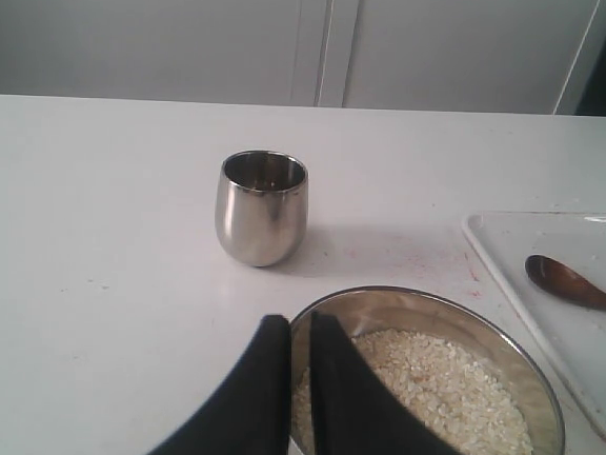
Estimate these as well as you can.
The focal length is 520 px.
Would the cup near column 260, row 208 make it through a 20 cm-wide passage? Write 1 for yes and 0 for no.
1
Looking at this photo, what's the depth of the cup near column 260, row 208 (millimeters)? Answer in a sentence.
From where the picture was taken, the cup near column 260, row 208 is about 423 mm away.
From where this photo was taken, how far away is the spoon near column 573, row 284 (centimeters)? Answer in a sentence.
Relative to the camera, the spoon near column 573, row 284 sits at a depth of 47.0 cm.
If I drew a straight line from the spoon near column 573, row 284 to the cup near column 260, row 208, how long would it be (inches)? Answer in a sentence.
The spoon near column 573, row 284 and the cup near column 260, row 208 are 11.5 in apart.
